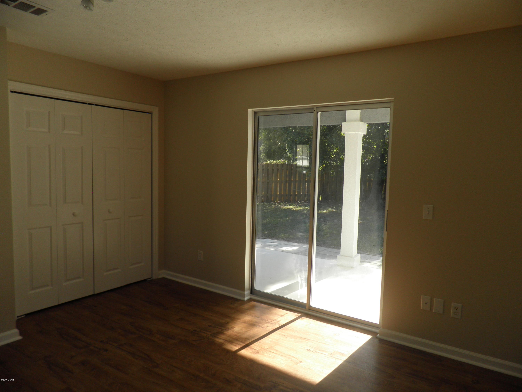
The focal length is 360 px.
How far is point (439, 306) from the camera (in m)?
2.887
